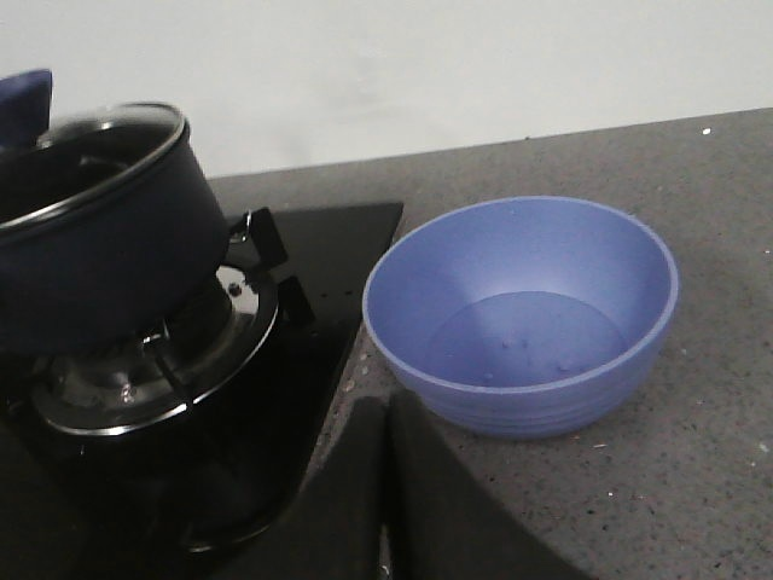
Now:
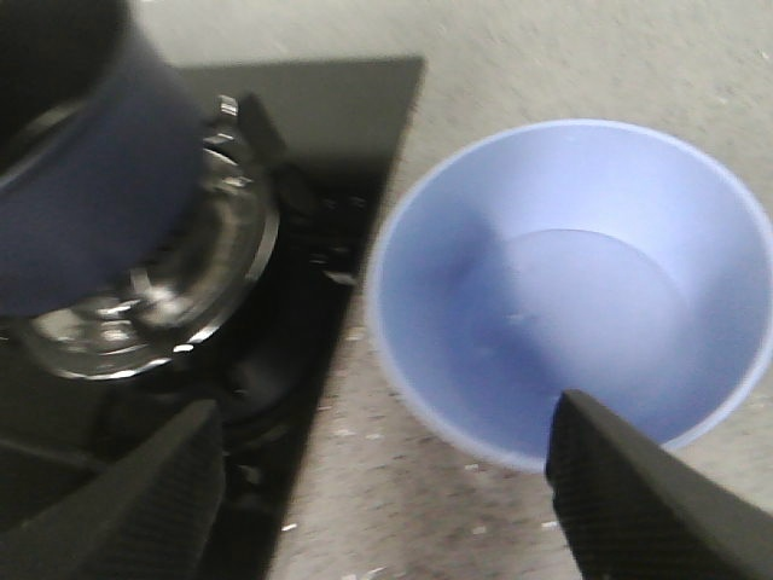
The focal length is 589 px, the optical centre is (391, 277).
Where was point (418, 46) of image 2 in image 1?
[396, 197]
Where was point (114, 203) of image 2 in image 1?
[154, 251]
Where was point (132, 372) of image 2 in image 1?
[132, 430]
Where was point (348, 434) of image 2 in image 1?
hidden
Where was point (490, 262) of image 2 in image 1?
[458, 318]
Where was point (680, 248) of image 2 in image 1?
[602, 279]
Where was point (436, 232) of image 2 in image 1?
[412, 284]
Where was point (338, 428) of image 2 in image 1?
hidden
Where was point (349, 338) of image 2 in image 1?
[337, 392]
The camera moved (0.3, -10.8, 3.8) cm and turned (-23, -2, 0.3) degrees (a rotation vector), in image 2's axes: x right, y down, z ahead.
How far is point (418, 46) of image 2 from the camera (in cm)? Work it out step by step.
Match in image 1: (396, 197)
Lens distortion: small
With the camera's turn undone = (396, 197) rotated by (23, 2, -0.3) degrees = (418, -74)
Disparity in y = -74 - 46 = -120 px
Pixels from centre = -74 - 277 = -351 px
Depth = (focal length × move down - pixels from centre × move ahead) / disparity = (589 × (-10.8) - (-351) × 3.8) / (-120) = (-6361.2 - (-1333.8)) / (-120) = -5027.4 / (-120) = 41.9 cm
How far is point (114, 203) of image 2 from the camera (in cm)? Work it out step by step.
Match in image 1: (154, 251)
Lens distortion: small
With the camera's turn undone = (154, 251) rotated by (23, 2, -0.3) degrees = (153, -1)
Disparity in y = -1 - 203 = -204 px
Pixels from centre = -1 - 277 = -278 px
Depth = (focal length × move down - pixels from centre × move ahead) / disparity = (589 × (-10.8) - (-278) × 3.8) / (-204) = (-6361.2 - (-1056.4)) / (-204) = -5304.8 / (-204) = 26.0 cm
